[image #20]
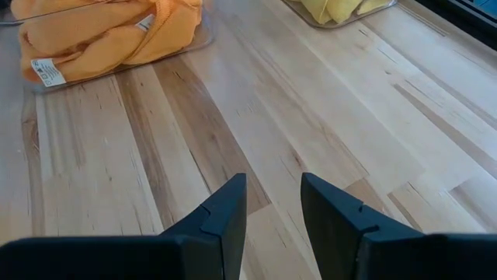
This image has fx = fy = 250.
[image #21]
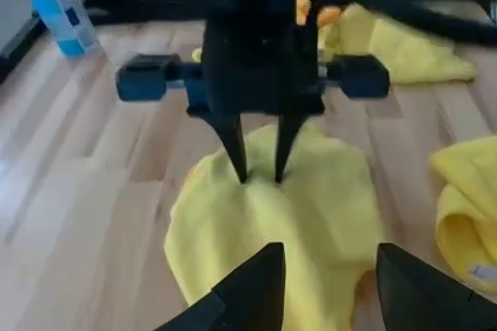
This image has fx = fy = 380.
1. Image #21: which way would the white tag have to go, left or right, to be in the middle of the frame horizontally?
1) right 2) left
2) left
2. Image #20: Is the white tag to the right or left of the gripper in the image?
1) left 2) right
1) left
